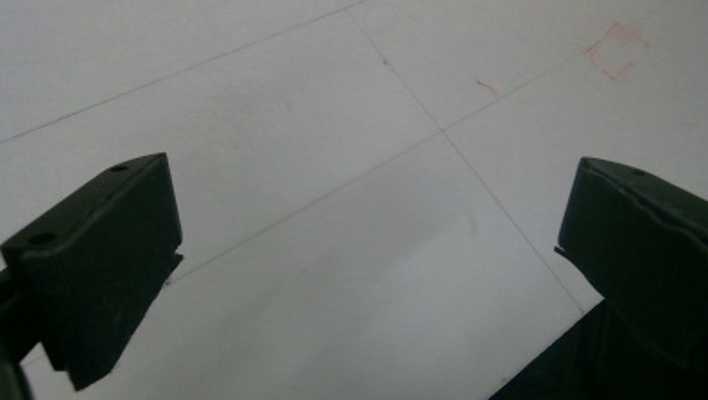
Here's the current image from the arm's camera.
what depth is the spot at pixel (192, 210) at 16.7 centimeters
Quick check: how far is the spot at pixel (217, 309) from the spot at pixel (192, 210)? 4.4 centimeters
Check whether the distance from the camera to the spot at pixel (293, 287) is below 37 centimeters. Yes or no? yes
